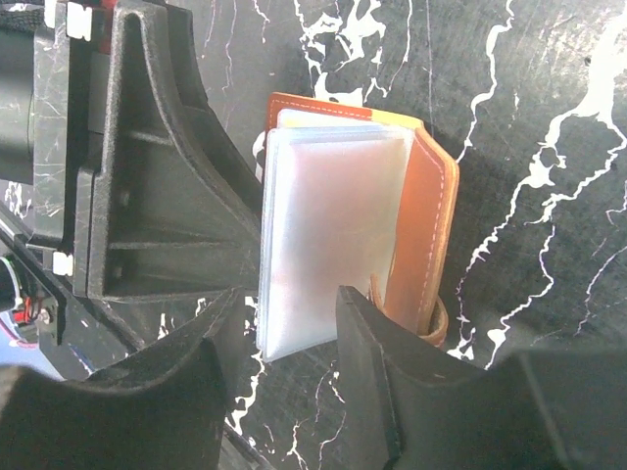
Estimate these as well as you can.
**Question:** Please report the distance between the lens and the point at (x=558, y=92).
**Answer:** I'd estimate 6.0in.

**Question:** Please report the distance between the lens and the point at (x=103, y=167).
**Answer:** I'd estimate 5.2in.

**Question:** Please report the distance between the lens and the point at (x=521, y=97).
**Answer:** I'd estimate 6.3in.

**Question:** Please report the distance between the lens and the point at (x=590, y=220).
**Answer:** I'd estimate 6.1in.

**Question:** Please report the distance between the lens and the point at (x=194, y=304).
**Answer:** I'd estimate 12.0in.

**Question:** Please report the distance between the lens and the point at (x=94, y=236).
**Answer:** I'd estimate 5.5in.

